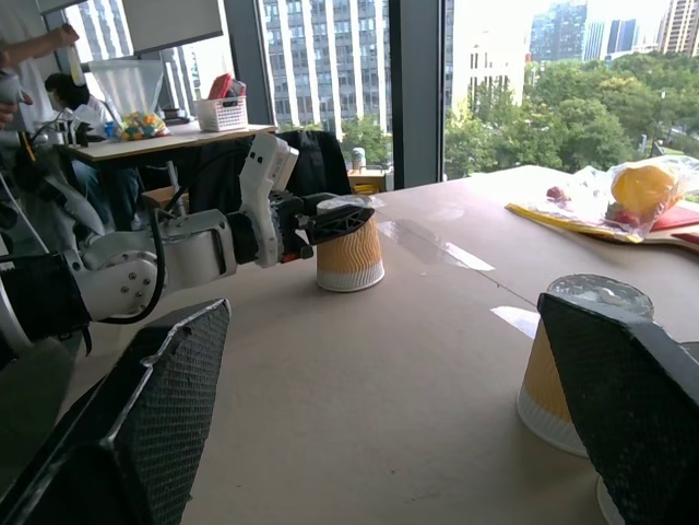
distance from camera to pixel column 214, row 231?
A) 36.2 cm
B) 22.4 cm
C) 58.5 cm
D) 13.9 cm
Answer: A
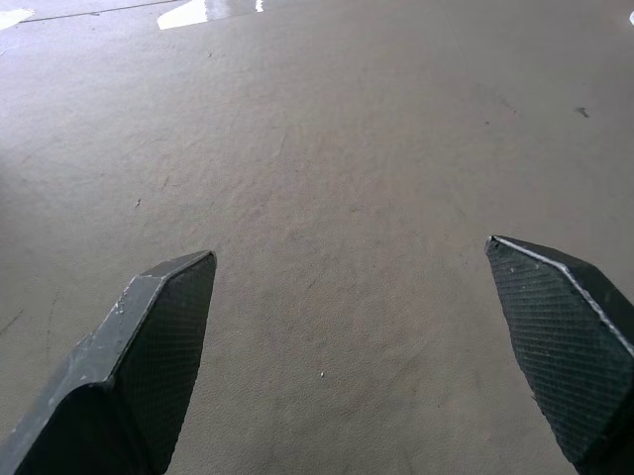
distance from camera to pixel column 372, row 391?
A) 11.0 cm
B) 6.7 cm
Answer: A
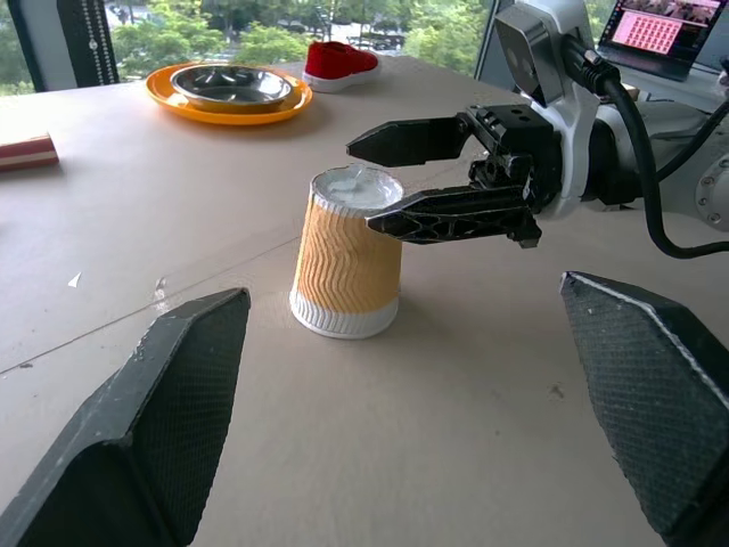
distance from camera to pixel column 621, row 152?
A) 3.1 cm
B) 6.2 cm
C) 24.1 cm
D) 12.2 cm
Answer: C
